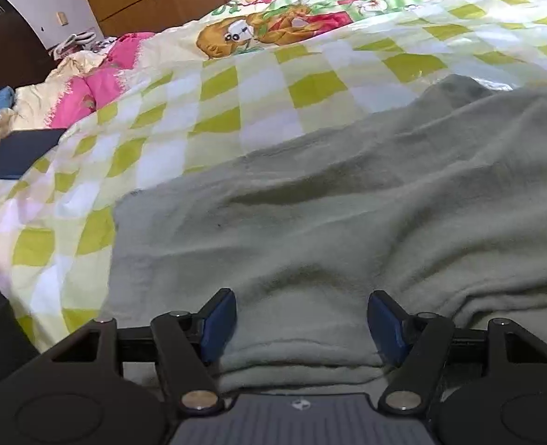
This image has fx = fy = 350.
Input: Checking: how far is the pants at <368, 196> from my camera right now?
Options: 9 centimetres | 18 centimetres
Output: 18 centimetres
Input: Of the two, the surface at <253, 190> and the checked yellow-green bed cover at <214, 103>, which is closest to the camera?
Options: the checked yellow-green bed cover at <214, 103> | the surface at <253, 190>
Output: the surface at <253, 190>
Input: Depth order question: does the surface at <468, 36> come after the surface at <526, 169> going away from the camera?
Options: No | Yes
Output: Yes
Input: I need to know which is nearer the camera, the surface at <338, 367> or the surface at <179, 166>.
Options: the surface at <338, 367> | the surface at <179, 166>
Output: the surface at <338, 367>
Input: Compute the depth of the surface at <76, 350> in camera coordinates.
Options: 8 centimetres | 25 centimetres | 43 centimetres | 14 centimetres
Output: 8 centimetres
